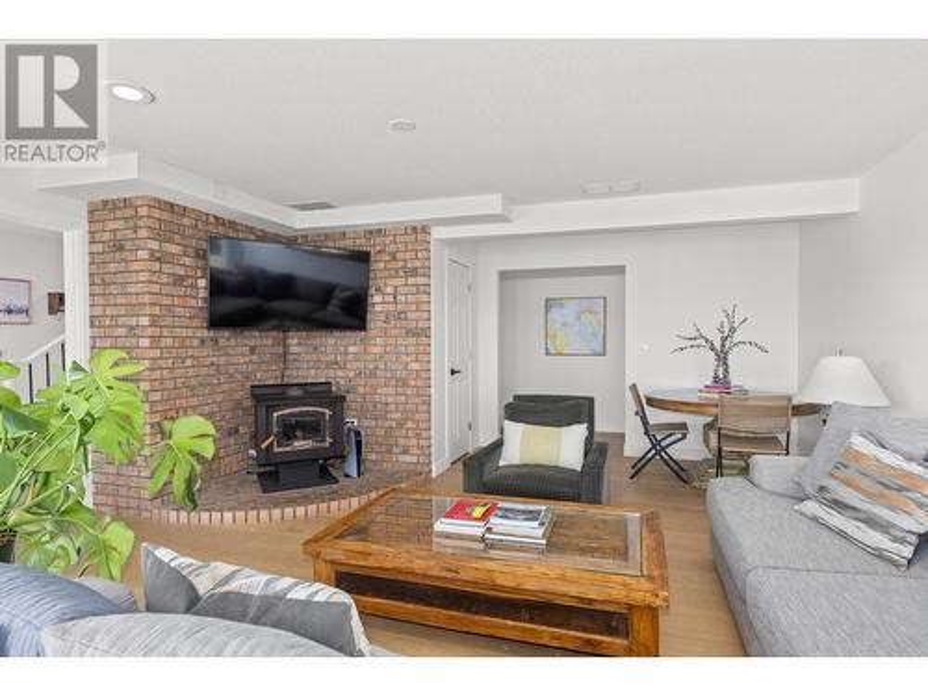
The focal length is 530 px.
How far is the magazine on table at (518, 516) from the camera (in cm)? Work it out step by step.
Edges: (491, 513), (549, 517)
Actual size ≈ 25.4 cm
Apparent size = √((549 - 491)² + (517 - 513)²) = 58 px
Distance from the camera = focal length × actual size / apparent size = 530 × 25.4 / 58 = 232.1 cm
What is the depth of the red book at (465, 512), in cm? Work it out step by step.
Edges: (440, 518), (496, 504)
Actual size ≈ 25.7 cm
Apparent size = √((496 - 440)² + (518 - 504)²) = 58 px
Distance from the camera = focal length × actual size / apparent size = 530 × 25.7 / 58 = 234.8 cm
